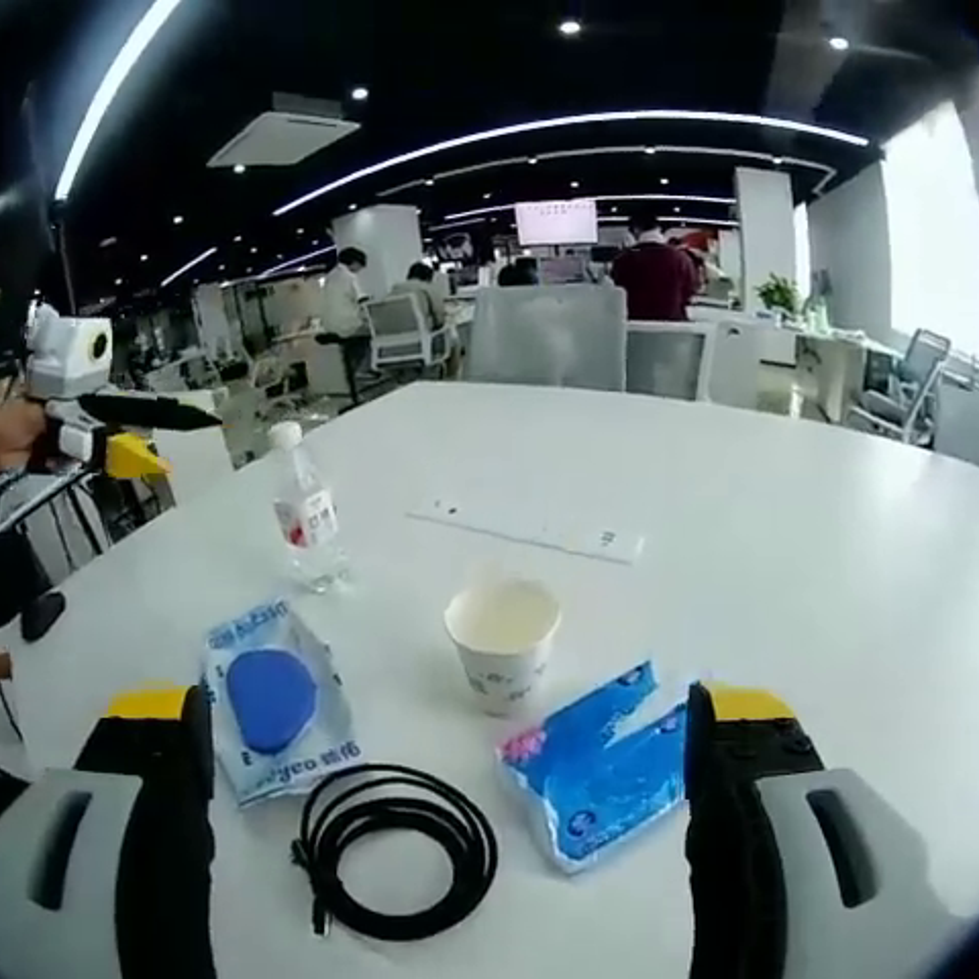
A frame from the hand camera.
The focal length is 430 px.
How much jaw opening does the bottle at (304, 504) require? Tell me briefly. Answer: Best guess: 55 mm.
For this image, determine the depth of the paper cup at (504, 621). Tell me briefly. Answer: 278 mm.
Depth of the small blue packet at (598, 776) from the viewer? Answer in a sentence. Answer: That's 206 mm.
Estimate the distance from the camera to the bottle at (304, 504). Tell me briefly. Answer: About 401 mm from the camera.
